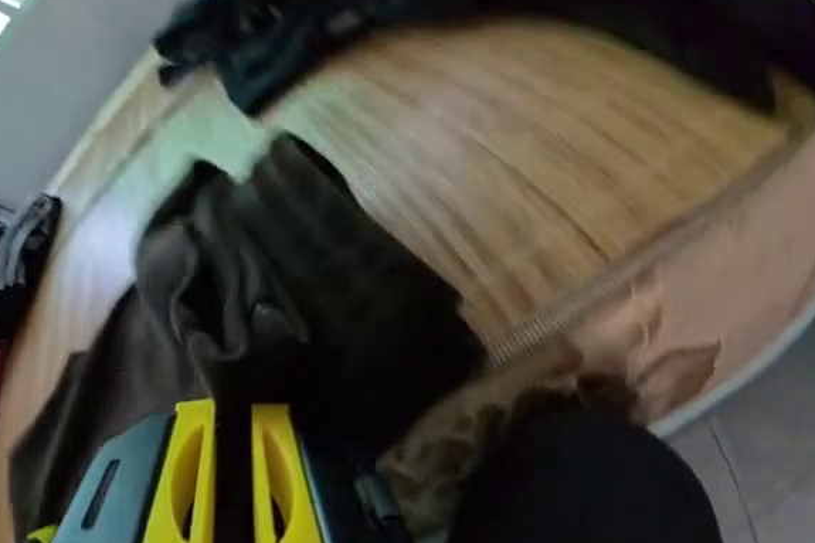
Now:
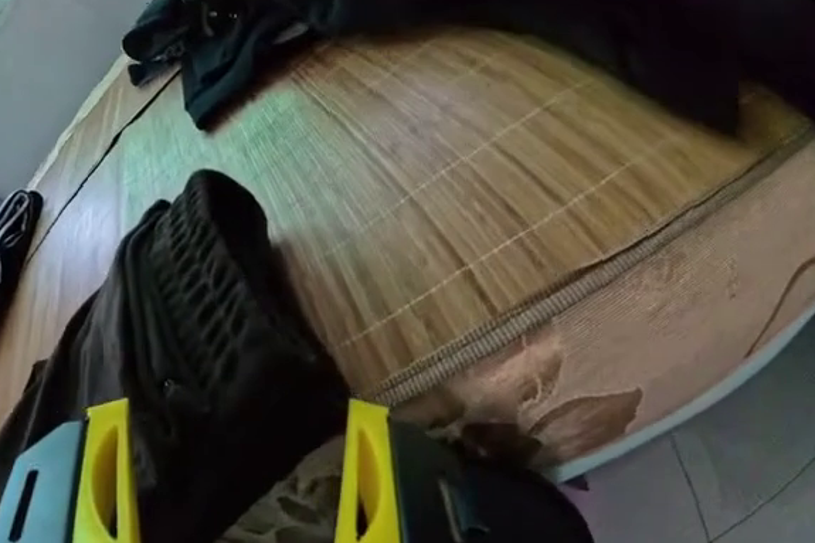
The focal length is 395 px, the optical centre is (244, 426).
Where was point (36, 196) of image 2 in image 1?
[56, 200]
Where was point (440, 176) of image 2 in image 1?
[525, 143]
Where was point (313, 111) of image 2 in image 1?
[375, 93]
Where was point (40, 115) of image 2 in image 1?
[55, 128]
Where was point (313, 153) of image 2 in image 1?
[386, 128]
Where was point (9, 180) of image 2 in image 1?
[24, 190]
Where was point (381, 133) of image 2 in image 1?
[457, 108]
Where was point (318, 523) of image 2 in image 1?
[418, 498]
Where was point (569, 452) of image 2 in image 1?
[659, 410]
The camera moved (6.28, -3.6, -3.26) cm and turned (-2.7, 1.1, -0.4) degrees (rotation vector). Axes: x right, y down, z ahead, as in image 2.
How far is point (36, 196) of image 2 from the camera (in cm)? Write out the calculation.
In image 1: (56, 200)
Lens distortion: too large to triangulate
Depth by eye ≈ 113.1 cm
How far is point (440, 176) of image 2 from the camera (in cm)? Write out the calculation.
In image 1: (525, 143)
Lens distortion: too large to triangulate
Depth by eye ≈ 22.1 cm
